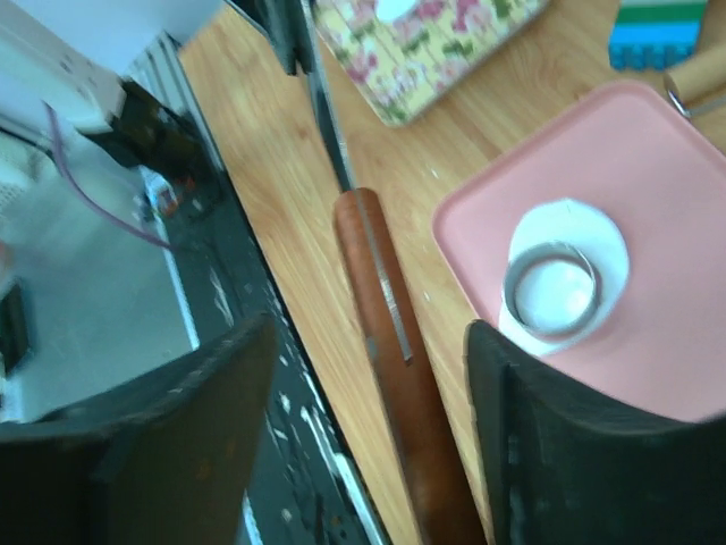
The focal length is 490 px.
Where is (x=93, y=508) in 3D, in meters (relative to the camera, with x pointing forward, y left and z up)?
(0.063, 0.034, -0.030)

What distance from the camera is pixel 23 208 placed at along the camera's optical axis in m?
0.926

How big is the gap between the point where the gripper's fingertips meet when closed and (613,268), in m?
0.289

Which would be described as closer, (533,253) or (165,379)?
(165,379)

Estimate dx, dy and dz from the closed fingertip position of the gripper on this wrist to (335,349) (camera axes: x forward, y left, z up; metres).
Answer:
(0.338, 0.029, -0.059)

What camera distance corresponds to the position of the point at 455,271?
1.442 feet

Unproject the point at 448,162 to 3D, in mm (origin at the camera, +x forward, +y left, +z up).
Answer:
(480, -86, 109)

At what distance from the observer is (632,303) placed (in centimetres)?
35.7

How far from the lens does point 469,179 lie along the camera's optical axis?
453 millimetres

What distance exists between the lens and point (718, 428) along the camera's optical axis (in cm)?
3.9

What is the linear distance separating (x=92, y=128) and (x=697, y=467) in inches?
25.20

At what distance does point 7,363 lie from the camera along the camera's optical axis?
78.1 cm

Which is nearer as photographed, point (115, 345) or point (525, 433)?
point (525, 433)

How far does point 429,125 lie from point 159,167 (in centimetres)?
36.4

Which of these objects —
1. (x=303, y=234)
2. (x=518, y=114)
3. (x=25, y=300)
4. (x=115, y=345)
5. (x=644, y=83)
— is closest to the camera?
(x=644, y=83)

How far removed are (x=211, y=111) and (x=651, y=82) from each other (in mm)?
566

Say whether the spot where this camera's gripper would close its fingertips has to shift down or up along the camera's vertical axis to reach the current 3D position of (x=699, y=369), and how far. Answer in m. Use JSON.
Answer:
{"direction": "down", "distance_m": 0.050}

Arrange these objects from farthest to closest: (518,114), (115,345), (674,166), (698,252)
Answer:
1. (115,345)
2. (518,114)
3. (674,166)
4. (698,252)

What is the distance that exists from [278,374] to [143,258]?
0.305m

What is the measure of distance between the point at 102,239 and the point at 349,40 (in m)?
0.474

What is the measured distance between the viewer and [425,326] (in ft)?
1.456

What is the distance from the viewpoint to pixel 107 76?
549mm

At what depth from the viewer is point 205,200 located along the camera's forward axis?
65.1 cm

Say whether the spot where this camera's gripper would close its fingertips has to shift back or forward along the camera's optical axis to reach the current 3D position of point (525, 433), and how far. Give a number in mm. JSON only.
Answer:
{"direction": "back", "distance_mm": 67}

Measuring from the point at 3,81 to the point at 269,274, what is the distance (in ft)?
2.046

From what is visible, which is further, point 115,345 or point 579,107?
point 115,345

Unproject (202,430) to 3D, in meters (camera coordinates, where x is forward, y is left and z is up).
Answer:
(0.096, 0.031, -0.031)
